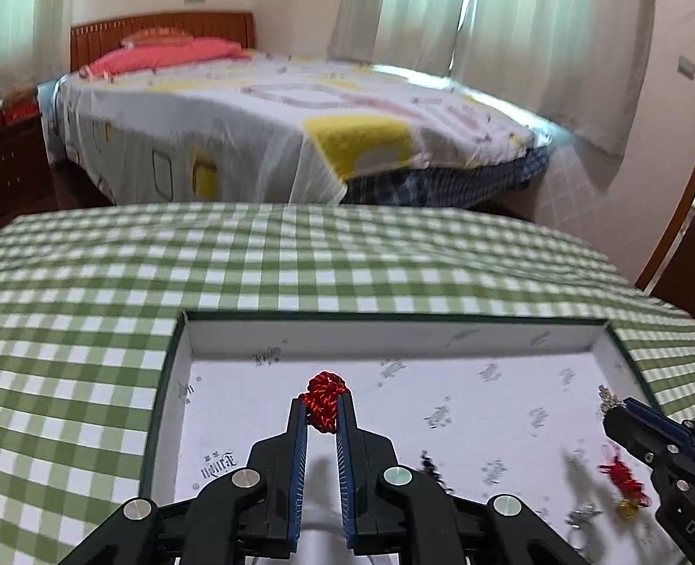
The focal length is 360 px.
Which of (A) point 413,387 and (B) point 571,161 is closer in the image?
(A) point 413,387

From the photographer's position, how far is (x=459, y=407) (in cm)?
20.1

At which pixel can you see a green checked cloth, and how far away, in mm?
[29, 339], 179 mm

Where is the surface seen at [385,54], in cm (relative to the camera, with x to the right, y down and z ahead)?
(21.8, -122.0, 160.1)

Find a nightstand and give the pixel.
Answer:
(9,166)

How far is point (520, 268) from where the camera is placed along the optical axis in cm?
37.9

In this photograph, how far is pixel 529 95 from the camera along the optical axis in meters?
1.261

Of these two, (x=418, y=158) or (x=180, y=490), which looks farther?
(x=418, y=158)

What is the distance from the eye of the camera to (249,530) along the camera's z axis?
0.056 metres

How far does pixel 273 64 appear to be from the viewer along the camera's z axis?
1.359 meters

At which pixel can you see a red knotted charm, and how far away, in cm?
(325, 397), 11.4 cm

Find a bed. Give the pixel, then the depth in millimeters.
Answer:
(289, 125), 421 millimeters

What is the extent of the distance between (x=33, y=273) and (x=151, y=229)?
0.129m

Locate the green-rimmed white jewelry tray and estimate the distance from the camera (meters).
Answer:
(434, 324), 0.216 meters

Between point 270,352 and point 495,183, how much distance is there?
1071 millimetres

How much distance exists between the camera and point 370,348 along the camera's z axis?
8.53 inches

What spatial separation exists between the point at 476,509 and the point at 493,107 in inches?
66.10

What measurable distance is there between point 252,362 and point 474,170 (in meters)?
0.817

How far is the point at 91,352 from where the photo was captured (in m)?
0.186

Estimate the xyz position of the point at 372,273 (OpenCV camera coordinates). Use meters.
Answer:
(0.021, -0.007, 0.287)

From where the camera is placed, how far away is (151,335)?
207 millimetres

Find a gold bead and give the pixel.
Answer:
(627, 510)

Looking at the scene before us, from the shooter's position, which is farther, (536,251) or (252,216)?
(536,251)
